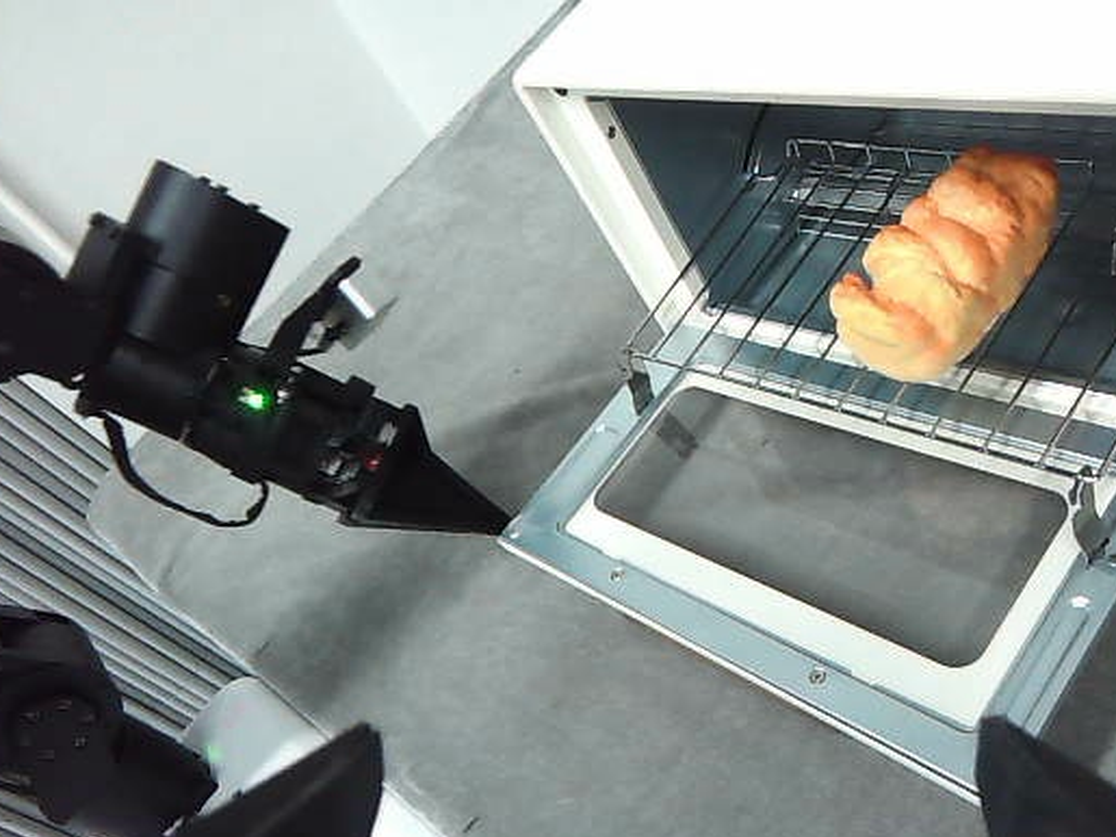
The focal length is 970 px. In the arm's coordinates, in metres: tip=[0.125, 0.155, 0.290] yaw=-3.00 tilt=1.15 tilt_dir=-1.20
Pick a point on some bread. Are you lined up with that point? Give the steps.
Bread: pixel (948, 269)
Spot straight below the gripper: below the image
Gap right in the image: about 0.044 m
Gap up in the image: about 0.265 m
Image right, in the arm's axes = (cos(yaw), sin(yaw)) = (cos(-3.00), sin(-3.00)) = (-0.990, -0.141)
Image up, in the arm's axes = (-sin(yaw), cos(yaw)) = (0.141, -0.990)
Move = gap right * image right + gap up * image up = 0.044 * (-0.990, -0.141) + 0.265 * (0.141, -0.990) = (-0.006, -0.269) m
Goal = tip + move = (0.125, 0.155) + (-0.006, -0.269) = (0.119, -0.114) m
Length of the move = sqrt((-0.006)^2 + (-0.269)^2) = 0.269 m
Lined up (within 0.02 m)? 0.269 >= 0.02, so no
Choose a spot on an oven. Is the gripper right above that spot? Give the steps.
Oven: pixel (909, 558)
Spot straight below the gripper: below the image
Gap right in the image: about -0.012 m
Gap up in the image: about 0.229 m
Image right, in the arm's axes = (cos(yaw), sin(yaw)) = (cos(-3.00), sin(-3.00)) = (-0.990, -0.141)
Image up, in the arm's axes = (-sin(yaw), cos(yaw)) = (0.141, -0.990)
Move = gap right * image right + gap up * image up = -0.012 * (-0.990, -0.141) + 0.229 * (0.141, -0.990) = (0.044, -0.225) m
Goal = tip + move = (0.125, 0.155) + (0.044, -0.225) = (0.169, -0.070) m
Length of the move = sqrt(0.044^2 + (-0.225)^2) = 0.229 m
Lined up (within 0.02 m)? 0.229 >= 0.02, so no
